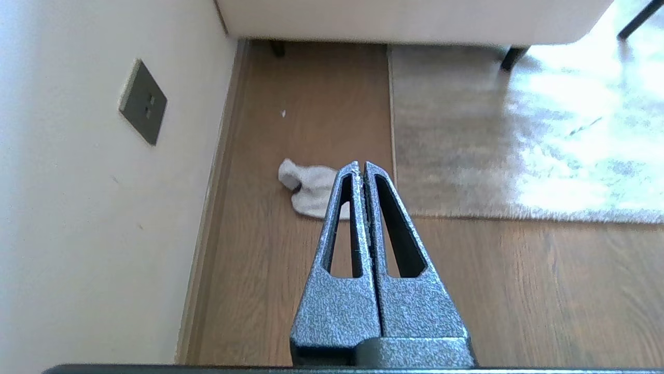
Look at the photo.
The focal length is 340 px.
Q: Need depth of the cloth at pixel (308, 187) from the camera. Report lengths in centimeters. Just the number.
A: 72.6
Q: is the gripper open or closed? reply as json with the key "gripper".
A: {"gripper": "closed"}
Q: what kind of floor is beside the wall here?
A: a brown wood-look floor
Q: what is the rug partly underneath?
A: the rug is partly under a pale piece of furniture with dark legs.
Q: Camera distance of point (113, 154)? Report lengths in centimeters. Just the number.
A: 39.7
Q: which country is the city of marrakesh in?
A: marrakesh is in morocco.
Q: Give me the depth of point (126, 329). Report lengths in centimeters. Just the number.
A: 44.1
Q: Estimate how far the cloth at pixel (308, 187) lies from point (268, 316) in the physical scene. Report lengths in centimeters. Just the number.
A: 27.5
